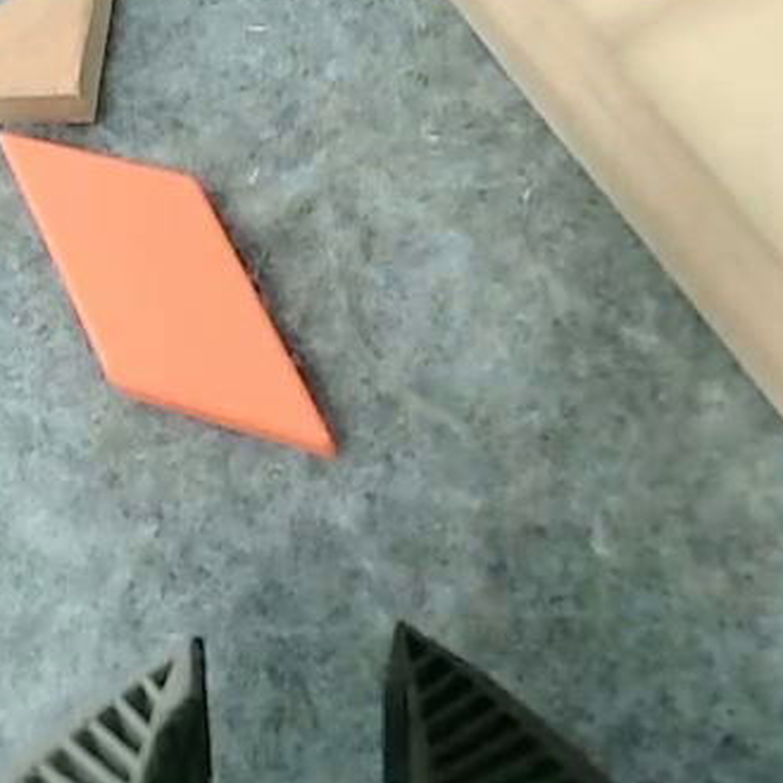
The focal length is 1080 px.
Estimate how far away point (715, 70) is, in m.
0.17
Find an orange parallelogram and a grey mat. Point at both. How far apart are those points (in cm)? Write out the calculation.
Orange parallelogram: at (163, 286), depth ≈ 16.8 cm
Grey mat: at (555, 548), depth ≈ 15.9 cm
Offset in the image plane ≈ 7.1 cm
Depth offset = 16.8 - 15.9 = 0.9 cm
Distance = √(offset in the image plane² + depth offset²) = √(7.1² + 0.9²) = 7.2 cm
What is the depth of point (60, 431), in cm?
17.1
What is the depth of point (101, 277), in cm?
16.9
